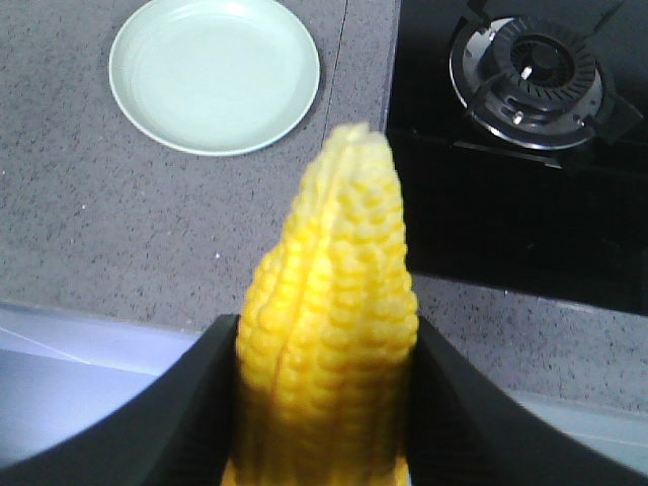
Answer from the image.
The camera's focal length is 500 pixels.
Query: Which one is more in the foreground, the spot at x=398, y=404 or the spot at x=567, y=145?
Result: The spot at x=398, y=404
Query: Are the camera and the spot at x=223, y=332 separated by more than 5 cm?
Result: Yep
Query: which one is more distant the spot at x=446, y=281 or the spot at x=336, y=343
Result: The spot at x=446, y=281
Query: What distance is the spot at x=504, y=385 from the camera at?
Result: Approx. 39.2 cm
